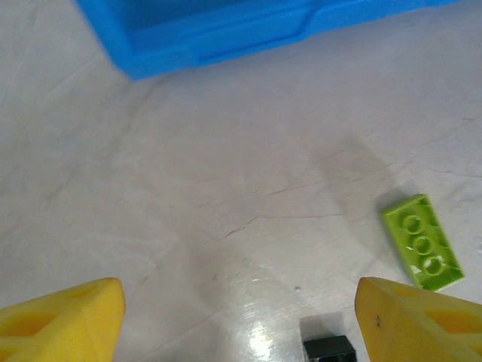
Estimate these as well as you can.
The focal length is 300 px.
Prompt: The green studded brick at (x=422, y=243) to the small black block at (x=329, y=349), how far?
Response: Roughly 97 mm

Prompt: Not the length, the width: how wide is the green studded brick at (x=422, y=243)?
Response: Roughly 34 mm

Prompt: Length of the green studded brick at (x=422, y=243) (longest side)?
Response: Roughly 66 mm

